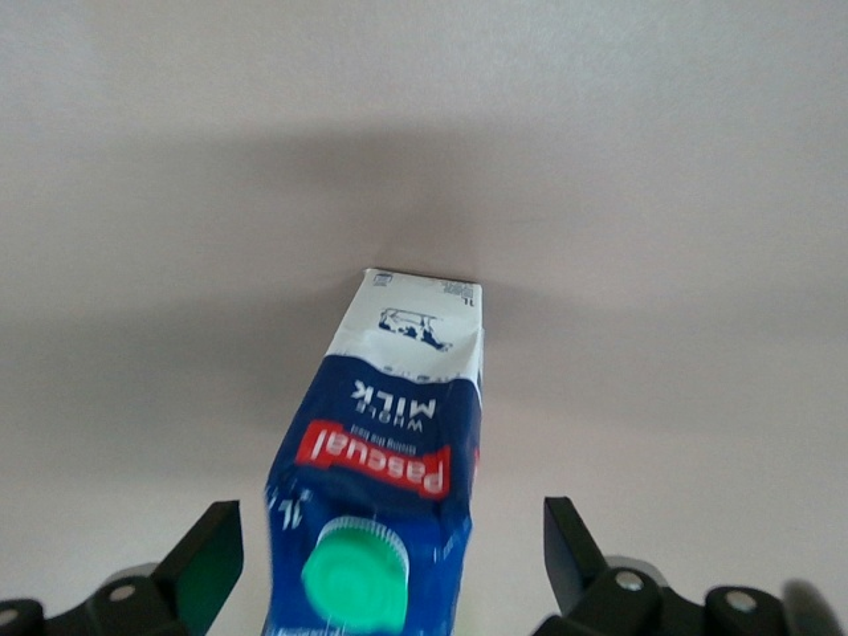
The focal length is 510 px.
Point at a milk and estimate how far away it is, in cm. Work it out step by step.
Pixel: (398, 437)
Edge pixels: (280, 447), (476, 467)
Apparent size = sqrt((476 - 280)^2 + (467 - 447)^2) = 197 px
Physical size: about 7.3 cm
Distance from the camera = focal length * physical size / apparent size = 510 * 7.3 / 197 = 18.9 cm
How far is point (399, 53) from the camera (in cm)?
27.5
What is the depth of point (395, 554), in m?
0.157
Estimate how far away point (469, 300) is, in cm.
30.6
